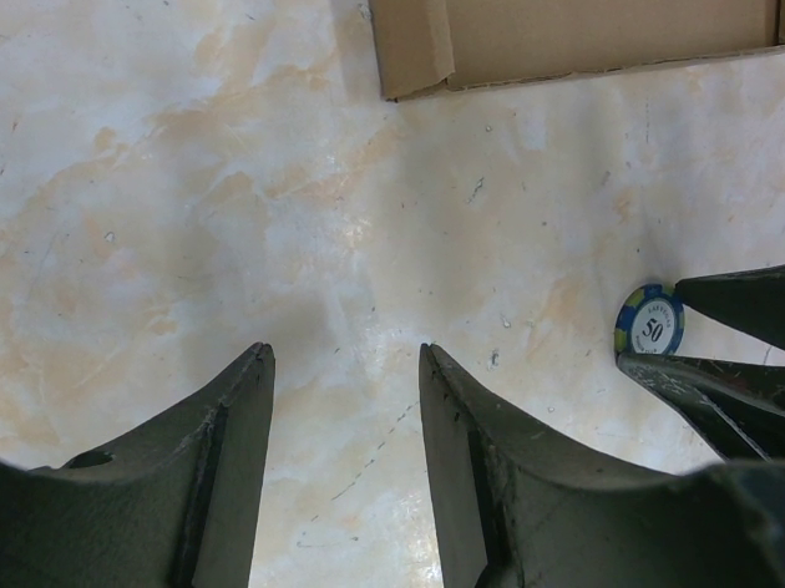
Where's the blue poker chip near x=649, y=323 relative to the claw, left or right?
The blue poker chip near x=649, y=323? right.
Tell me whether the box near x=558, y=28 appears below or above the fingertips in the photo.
The box near x=558, y=28 appears above the fingertips in the photo.
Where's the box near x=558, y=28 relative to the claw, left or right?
The box near x=558, y=28? right.
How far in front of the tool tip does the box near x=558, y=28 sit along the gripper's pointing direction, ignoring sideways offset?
11.4 centimetres along the approach axis.
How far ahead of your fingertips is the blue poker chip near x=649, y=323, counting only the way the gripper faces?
Around 5.7 centimetres to go.
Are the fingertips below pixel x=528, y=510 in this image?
No.
